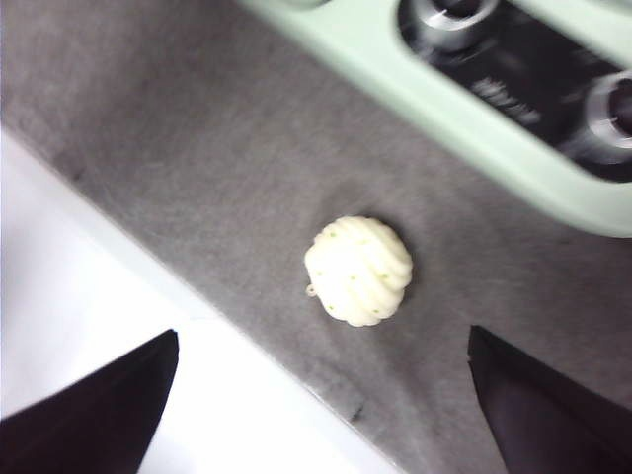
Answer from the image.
Input: Depth comparison between the point at [31, 367] and the point at [552, 119]: which is farther?
Output: The point at [31, 367].
Input: How far is the point at [492, 305] from me, looking through this camera? Measure in m.
Output: Roughly 0.240 meters.
Input: For my depth test, please say which of the point at [232, 161] and the point at [552, 92] is the farther object.
Output: The point at [232, 161].
Input: how far away is the point at [14, 395] from the camera in this shot
Measure in m.
Output: Roughly 0.265 meters.
Input: Tell me the distance between the camera and the point at [262, 267]. Measure in m.
Output: Roughly 0.258 meters.
